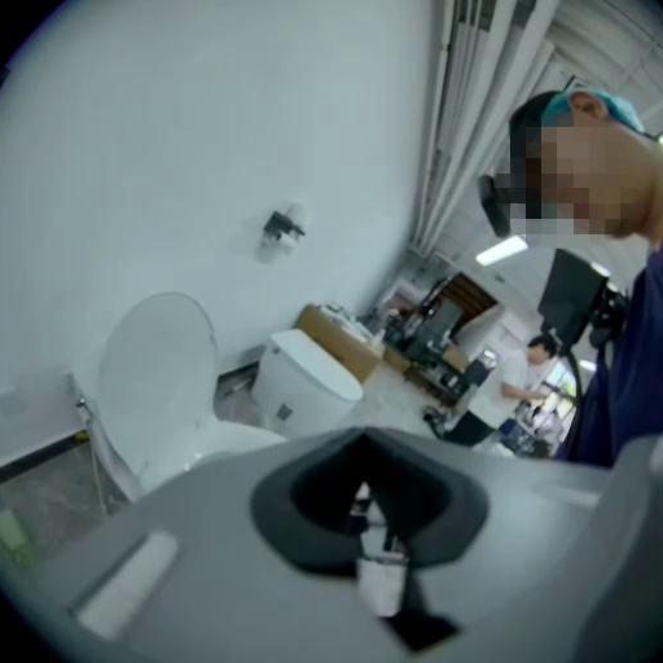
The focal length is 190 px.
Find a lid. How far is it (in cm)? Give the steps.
Location: (312, 360)
Opposite edges: (280, 332), (359, 399)
Size in the image = sqrt((359 - 280)^2 + (399 - 332)^2) = 104 px
True size ≈ 64.9 cm
Distance from the camera = focal length * true size / size in the image = 190 * 64.9 / 104 = 118.6 cm
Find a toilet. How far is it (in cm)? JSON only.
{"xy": [303, 387], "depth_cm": 106.9}
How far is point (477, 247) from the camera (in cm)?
284.2
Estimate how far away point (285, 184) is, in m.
0.640
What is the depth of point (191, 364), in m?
0.402
